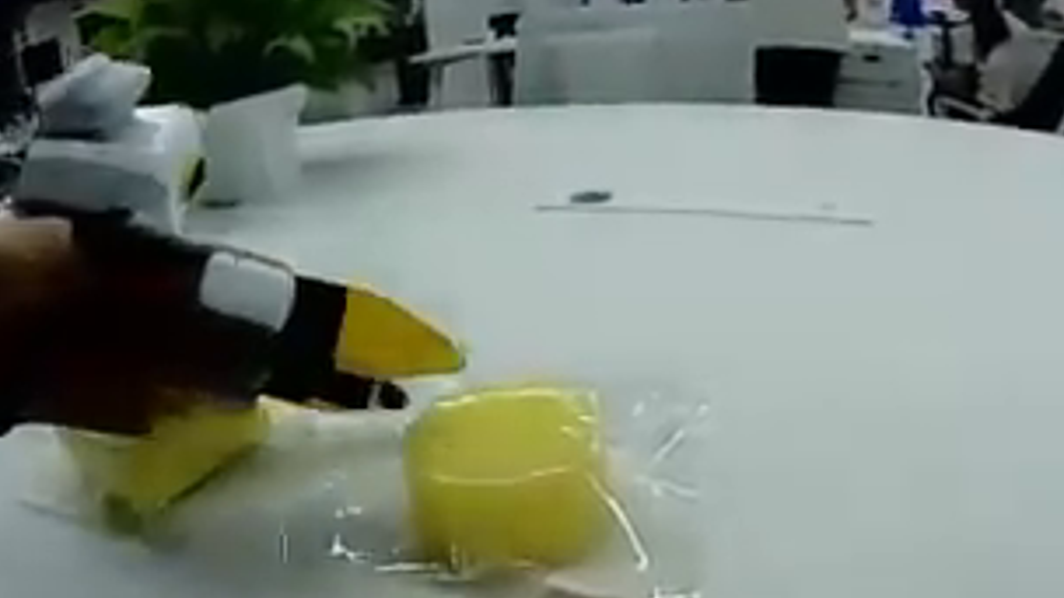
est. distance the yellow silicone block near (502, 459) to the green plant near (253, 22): 69.8 centimetres.
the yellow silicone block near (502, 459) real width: 6.7 centimetres.
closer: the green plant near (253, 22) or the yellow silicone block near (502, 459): The yellow silicone block.
